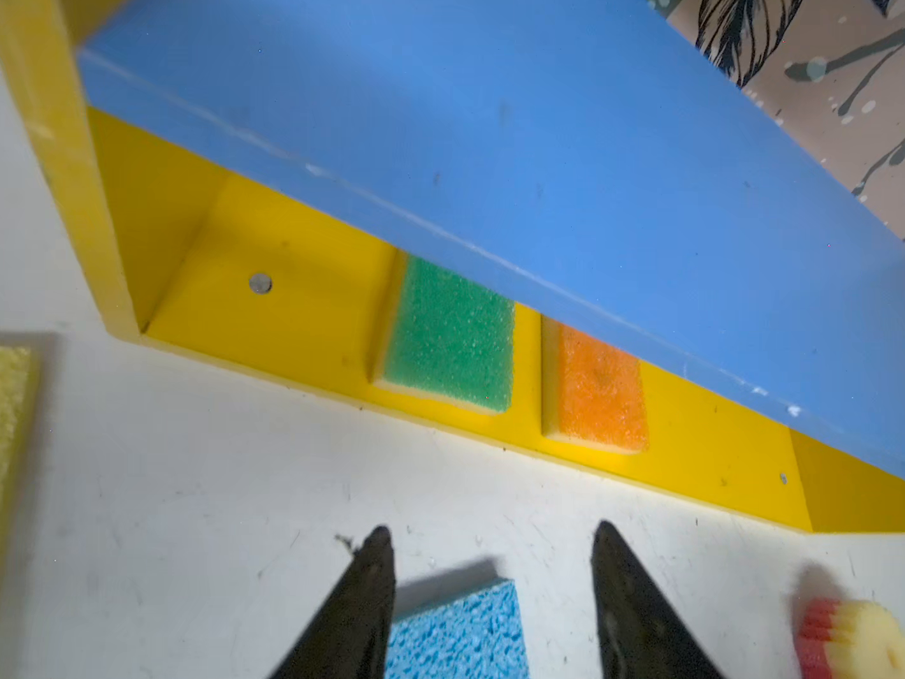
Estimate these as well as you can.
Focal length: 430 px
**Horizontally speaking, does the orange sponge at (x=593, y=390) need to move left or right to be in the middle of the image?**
Left

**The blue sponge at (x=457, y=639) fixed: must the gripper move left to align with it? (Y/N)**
Y

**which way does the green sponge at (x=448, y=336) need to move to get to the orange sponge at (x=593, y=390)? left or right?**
Right

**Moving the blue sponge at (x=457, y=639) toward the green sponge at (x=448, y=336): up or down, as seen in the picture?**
Up

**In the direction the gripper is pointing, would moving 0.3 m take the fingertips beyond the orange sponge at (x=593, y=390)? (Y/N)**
Y

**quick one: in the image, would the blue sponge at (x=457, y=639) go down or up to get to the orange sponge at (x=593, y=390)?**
Up

